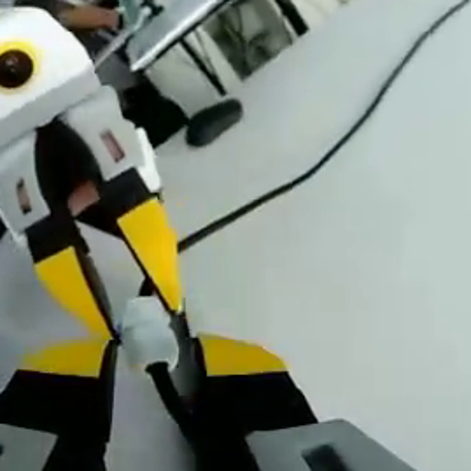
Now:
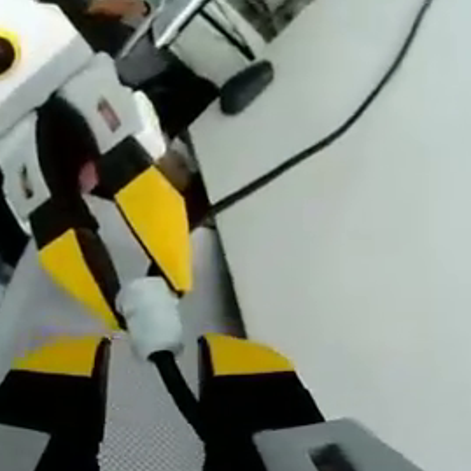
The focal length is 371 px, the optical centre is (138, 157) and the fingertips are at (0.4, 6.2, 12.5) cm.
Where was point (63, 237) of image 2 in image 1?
[62, 253]
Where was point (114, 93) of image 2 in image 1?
[119, 126]
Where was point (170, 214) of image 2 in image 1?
[165, 243]
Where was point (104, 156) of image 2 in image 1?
[107, 183]
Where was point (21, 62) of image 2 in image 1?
[35, 80]
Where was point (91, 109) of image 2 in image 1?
[95, 137]
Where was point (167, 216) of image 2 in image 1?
[162, 244]
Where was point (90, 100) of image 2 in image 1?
[94, 128]
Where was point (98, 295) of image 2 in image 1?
[95, 309]
